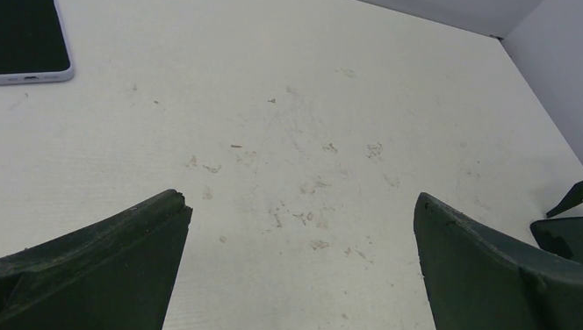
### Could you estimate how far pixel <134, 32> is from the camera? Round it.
46cm

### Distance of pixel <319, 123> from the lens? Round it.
49cm

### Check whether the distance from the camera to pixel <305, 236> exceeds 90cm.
no

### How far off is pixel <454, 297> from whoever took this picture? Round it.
10cm

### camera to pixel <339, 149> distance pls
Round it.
48cm

